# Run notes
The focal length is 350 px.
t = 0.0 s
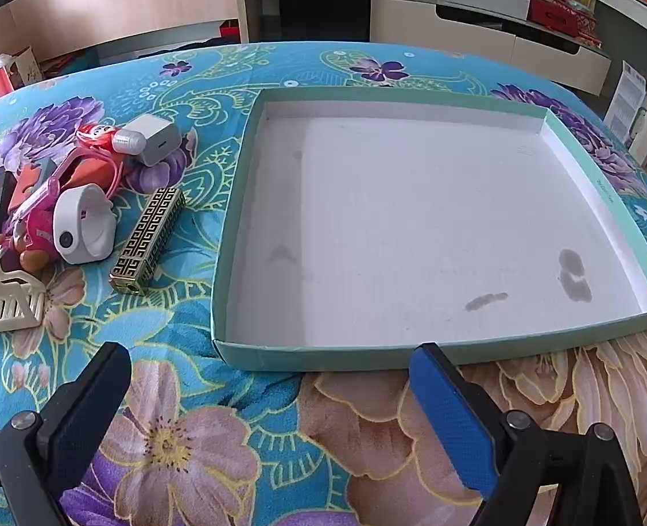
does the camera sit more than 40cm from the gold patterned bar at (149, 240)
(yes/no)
no
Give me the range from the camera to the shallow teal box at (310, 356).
Roughly 14.4cm.
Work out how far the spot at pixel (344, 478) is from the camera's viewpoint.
About 13.2cm from the camera.
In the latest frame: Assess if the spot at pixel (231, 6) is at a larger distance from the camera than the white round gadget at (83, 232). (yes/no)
yes
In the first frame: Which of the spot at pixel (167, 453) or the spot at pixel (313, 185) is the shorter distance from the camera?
Closer: the spot at pixel (167, 453)
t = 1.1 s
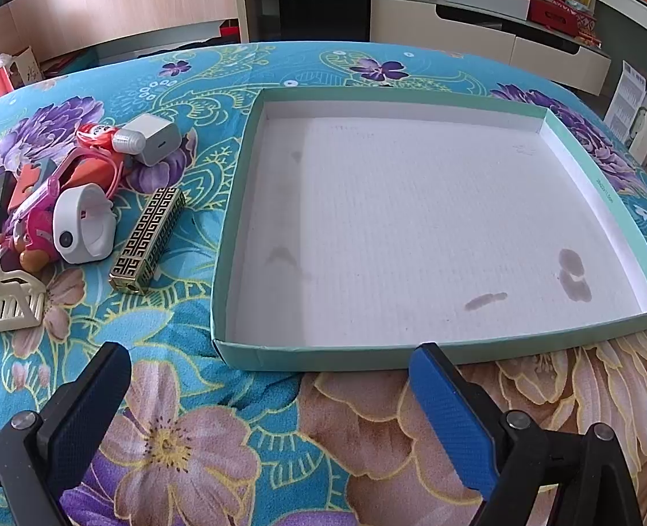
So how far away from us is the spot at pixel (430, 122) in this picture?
The camera is 29.4cm from the spot at pixel (430, 122).
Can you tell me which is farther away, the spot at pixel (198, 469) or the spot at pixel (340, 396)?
The spot at pixel (340, 396) is the farther one.
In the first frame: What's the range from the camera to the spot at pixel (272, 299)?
18.4cm, roughly.
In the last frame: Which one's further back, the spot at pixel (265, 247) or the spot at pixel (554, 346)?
The spot at pixel (265, 247), by depth.
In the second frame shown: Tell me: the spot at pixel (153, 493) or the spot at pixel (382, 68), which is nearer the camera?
The spot at pixel (153, 493) is closer.
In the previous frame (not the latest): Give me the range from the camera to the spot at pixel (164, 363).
Close to 15.8cm.
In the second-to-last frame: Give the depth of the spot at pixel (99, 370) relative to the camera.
8.2cm or so.
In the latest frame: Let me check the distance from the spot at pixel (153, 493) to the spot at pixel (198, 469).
Somewhere around 2.5cm.
